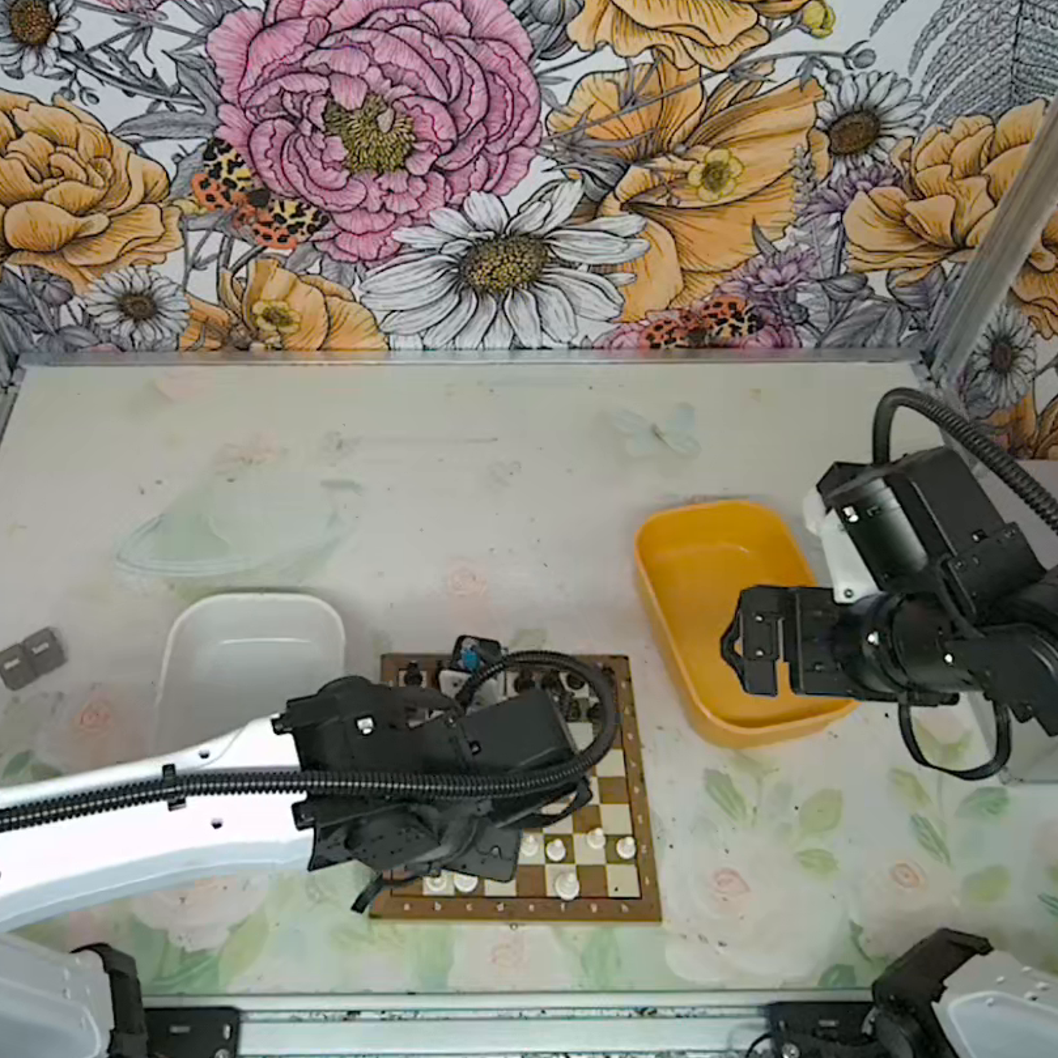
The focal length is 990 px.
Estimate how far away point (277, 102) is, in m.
1.025
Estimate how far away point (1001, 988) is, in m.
0.620
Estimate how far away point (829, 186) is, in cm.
110.2
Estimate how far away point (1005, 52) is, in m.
0.992
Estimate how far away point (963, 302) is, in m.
1.211
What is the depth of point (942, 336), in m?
1.256
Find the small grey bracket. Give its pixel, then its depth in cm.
(42, 651), 96.0 cm
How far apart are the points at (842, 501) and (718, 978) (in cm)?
47.5
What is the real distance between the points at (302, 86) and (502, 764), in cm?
74.9
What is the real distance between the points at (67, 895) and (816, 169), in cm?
101.1
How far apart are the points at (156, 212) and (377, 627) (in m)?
0.528
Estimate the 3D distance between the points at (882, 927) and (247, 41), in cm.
98.2
